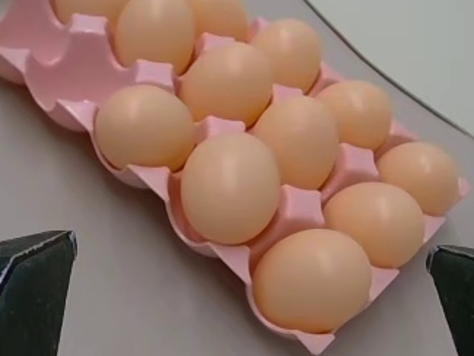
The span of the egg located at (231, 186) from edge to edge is 1.5 inches.
